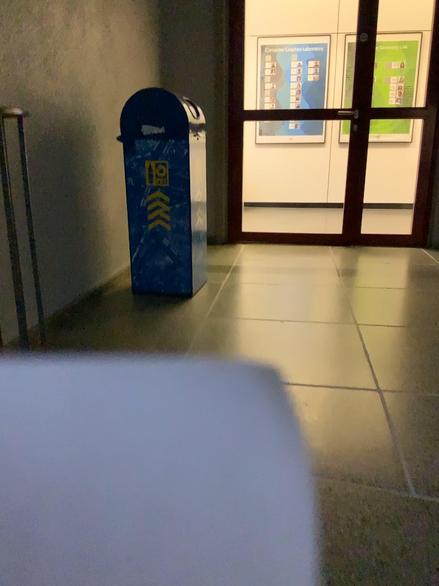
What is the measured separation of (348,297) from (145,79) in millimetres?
2128

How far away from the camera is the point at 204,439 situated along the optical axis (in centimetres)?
157

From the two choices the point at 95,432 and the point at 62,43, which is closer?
the point at 95,432

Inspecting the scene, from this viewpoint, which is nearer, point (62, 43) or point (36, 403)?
point (36, 403)

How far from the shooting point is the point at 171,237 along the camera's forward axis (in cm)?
277

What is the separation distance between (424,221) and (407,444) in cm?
302

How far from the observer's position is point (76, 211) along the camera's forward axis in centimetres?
255

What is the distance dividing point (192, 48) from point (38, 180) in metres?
2.48

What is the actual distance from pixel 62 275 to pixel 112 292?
53 centimetres

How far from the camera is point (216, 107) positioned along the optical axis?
164 inches

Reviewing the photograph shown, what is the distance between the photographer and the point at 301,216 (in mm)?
4363

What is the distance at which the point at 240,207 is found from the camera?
4.34 metres

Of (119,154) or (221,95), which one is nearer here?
(119,154)

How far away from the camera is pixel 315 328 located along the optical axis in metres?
2.37

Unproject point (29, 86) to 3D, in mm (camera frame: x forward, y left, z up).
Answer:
(2058, 776, 843)

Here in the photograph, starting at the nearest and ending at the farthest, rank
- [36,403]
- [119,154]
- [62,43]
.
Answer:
[36,403]
[62,43]
[119,154]

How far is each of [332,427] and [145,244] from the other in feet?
5.25

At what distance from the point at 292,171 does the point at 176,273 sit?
6.33 feet

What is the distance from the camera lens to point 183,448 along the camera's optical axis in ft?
5.07

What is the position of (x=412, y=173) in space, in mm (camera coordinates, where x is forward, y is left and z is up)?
(4079, -1564, 963)

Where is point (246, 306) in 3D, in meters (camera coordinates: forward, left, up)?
(2.69, -0.15, -0.07)

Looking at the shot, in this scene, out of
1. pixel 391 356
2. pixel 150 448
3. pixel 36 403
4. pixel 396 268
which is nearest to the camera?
pixel 150 448

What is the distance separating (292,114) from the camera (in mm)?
4105
